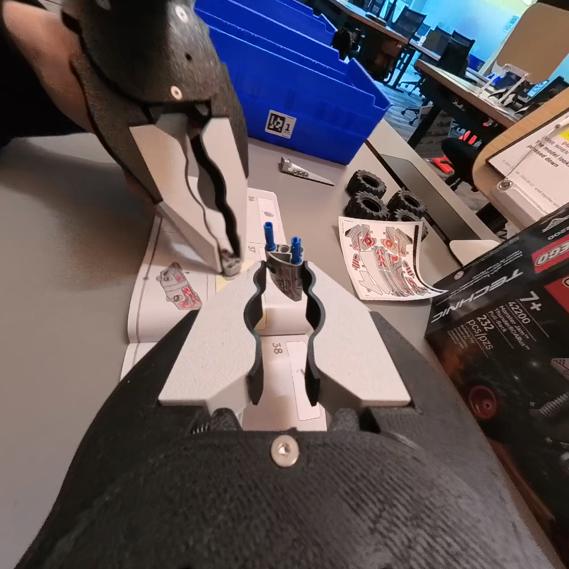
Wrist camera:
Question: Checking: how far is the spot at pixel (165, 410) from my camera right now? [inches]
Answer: 2.4 inches

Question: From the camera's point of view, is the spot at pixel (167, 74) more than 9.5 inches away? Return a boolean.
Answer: False

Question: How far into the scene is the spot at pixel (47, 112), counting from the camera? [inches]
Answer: 6.9 inches

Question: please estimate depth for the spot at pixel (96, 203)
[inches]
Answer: 8.2 inches

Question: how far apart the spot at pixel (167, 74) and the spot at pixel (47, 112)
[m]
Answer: 0.112 meters

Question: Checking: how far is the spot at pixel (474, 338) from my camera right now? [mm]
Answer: 204 millimeters

